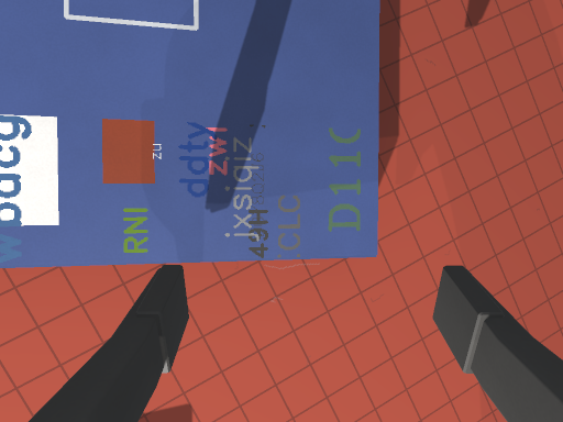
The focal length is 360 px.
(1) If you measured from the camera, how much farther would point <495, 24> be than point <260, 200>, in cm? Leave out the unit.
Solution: 4.7
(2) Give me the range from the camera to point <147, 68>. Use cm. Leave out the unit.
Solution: 13.2
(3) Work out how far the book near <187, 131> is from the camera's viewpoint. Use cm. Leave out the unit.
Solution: 13.5
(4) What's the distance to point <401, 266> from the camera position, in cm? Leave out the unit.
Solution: 18.2
